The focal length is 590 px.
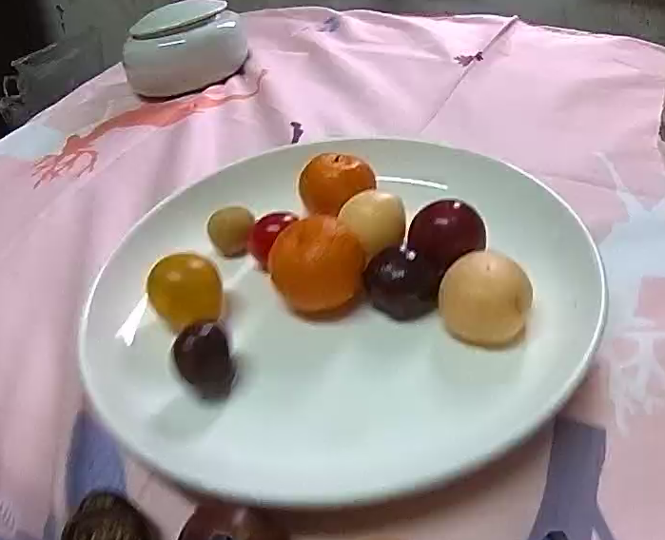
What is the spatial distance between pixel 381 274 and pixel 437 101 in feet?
0.88

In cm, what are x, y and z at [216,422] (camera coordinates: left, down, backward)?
(5.2, 6.5, -24.7)

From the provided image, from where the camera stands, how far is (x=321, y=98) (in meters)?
0.52

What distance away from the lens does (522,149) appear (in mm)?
411

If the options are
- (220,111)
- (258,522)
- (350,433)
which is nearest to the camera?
(258,522)

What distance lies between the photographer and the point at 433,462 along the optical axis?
20.4 centimetres

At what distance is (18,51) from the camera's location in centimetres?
150.4

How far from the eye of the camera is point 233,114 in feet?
1.71

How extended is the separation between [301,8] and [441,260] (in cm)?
61.1

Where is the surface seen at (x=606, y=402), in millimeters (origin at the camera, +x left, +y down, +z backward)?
(-120, 55, -232)

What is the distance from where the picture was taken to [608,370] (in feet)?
0.80

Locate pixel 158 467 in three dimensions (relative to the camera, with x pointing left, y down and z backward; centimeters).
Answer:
(6.5, 7.0, -20.0)

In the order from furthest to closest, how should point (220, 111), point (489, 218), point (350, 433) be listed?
point (220, 111)
point (489, 218)
point (350, 433)

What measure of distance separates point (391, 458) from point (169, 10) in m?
0.55

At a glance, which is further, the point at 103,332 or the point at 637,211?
the point at 637,211

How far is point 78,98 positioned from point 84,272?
37.1 cm

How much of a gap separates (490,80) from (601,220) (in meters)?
0.23

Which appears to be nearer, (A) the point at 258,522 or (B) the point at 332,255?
(A) the point at 258,522

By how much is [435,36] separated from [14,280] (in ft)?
1.59

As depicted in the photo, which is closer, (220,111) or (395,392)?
(395,392)

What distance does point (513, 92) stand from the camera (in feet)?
1.61

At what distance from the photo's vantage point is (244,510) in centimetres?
18.3

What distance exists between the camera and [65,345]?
0.31m
